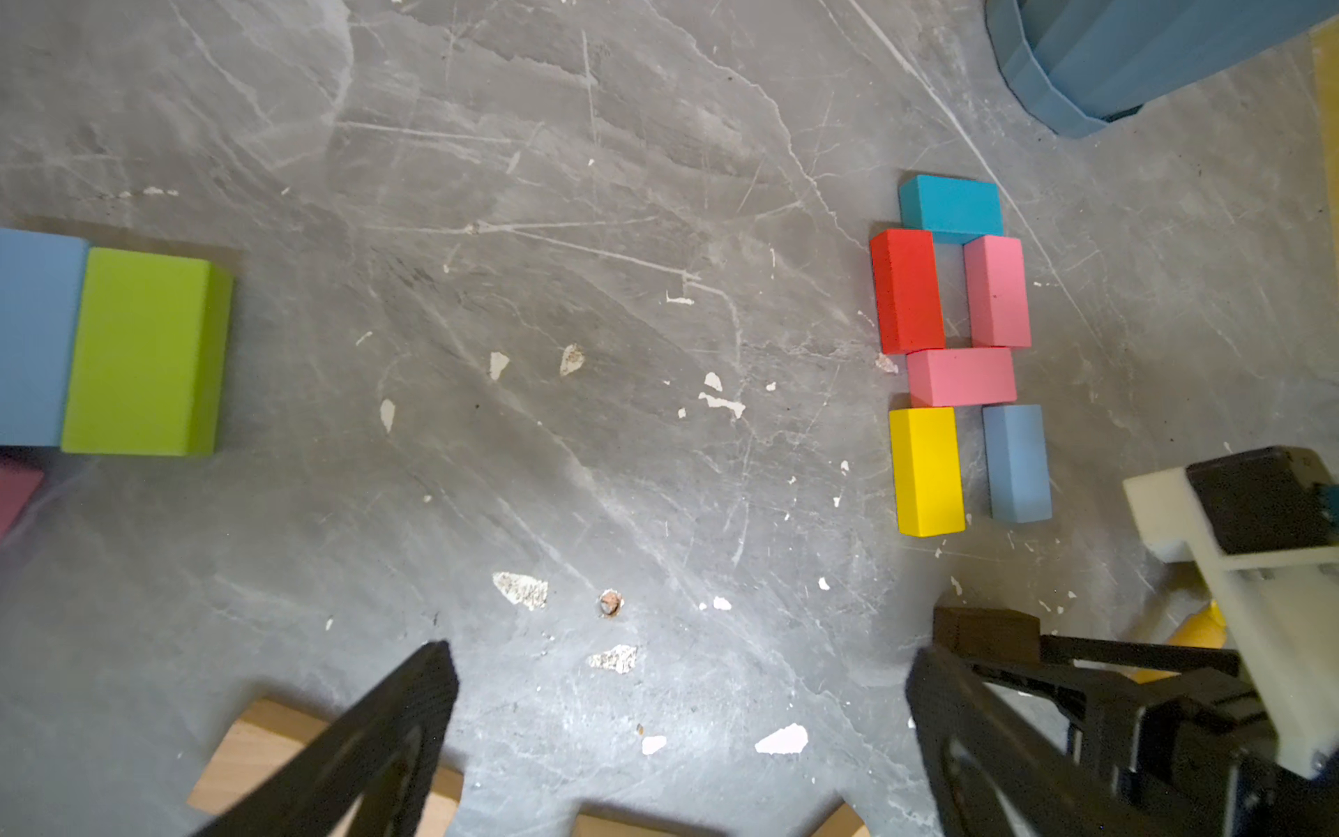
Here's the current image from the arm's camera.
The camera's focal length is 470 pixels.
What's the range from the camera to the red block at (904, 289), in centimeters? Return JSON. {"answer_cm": 24.6}
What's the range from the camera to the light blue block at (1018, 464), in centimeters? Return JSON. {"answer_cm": 26.0}
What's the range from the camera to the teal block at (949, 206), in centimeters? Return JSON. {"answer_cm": 26.0}
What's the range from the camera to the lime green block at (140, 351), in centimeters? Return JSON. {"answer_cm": 14.6}
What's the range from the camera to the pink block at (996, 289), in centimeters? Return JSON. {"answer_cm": 26.7}
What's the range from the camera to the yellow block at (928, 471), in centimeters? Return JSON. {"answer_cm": 23.9}
